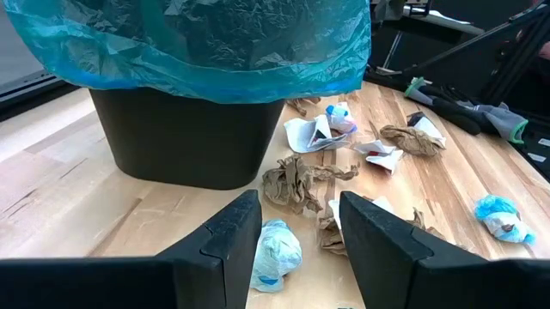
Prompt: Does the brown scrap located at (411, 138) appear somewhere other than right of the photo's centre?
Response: No

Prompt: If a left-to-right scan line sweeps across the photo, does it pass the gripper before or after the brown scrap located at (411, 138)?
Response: Before

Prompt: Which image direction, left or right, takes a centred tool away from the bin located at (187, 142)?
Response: Right

